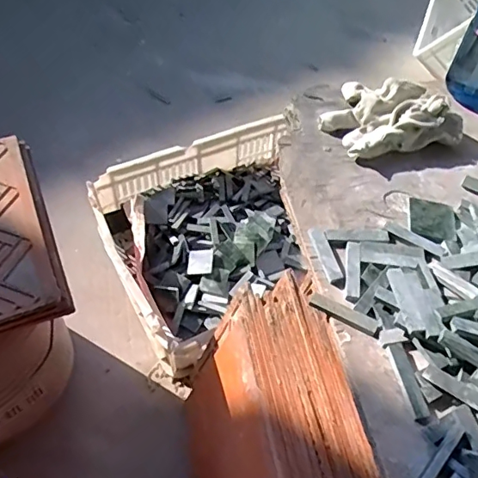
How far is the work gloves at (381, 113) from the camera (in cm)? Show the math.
Endpoints: (320, 130), (460, 115)
Actual size ≈ 16.2 cm
Apparent size = √((460 − 320)² + (130 − 115)²) = 141 px
Focal length ≈ 500 px
Distance from the camera = focal length × actual size ÷ apparent size = 500 × 16.2 ÷ 141 = 57.4 cm
